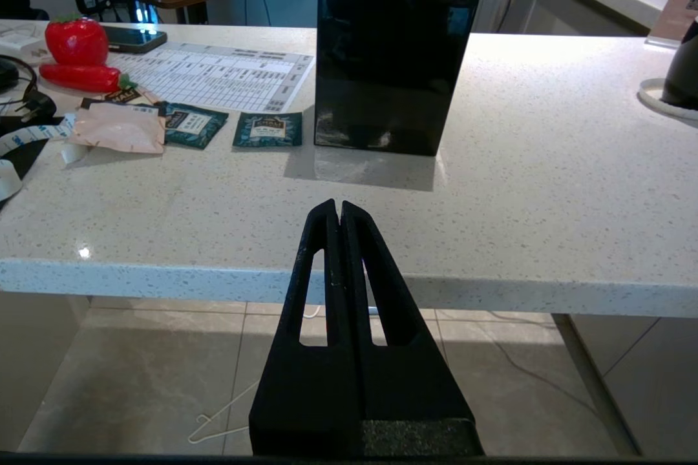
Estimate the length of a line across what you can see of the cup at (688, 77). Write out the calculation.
Physical size ≈ 9.4 cm
Opposite edges: (688, 29), (688, 108)
Size in the image = 108 - 29 = 79 px
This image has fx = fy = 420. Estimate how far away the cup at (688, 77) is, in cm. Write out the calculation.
Depth = focal length · physical size / size in the image = 420 · 9.4 / 79 = 50.0 cm
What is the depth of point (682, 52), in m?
0.51
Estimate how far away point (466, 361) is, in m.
1.22
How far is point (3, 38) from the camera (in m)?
0.63
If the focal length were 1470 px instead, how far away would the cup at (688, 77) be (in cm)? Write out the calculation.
Depth = focal length · physical size / size in the image = 1470 · 9.4 / 79 = 174.9 cm
